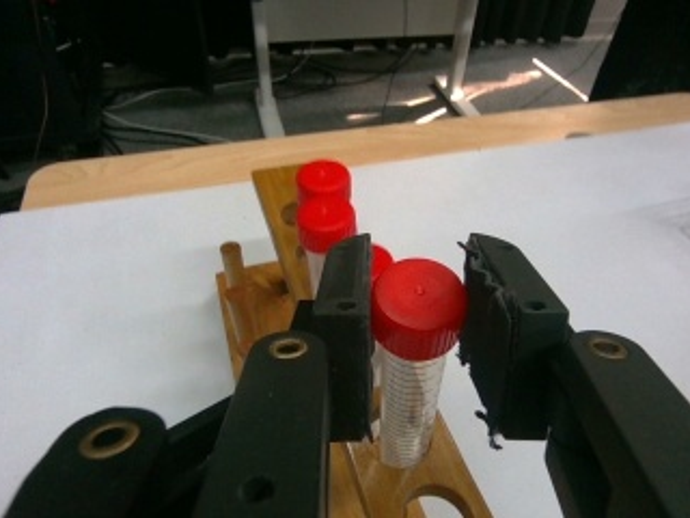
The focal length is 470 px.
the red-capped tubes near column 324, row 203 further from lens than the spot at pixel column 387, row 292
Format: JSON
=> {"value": true}
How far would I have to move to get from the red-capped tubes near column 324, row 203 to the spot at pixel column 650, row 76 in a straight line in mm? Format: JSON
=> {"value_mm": 1587}
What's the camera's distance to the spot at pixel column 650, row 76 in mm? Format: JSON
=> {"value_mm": 1343}
